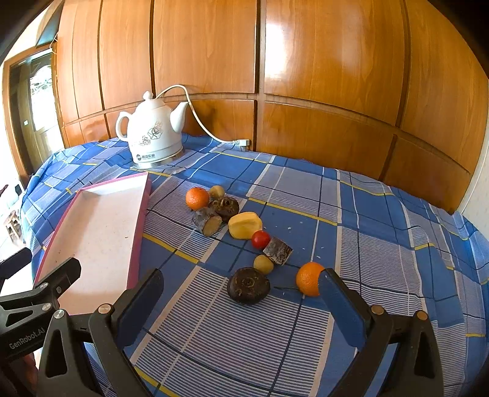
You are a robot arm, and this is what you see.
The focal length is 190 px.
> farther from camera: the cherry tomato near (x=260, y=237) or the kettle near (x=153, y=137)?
the kettle
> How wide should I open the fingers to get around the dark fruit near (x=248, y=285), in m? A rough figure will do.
0.04 m
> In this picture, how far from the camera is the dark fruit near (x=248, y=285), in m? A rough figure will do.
0.18 m
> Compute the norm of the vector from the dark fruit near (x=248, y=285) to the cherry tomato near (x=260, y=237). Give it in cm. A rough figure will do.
7 cm
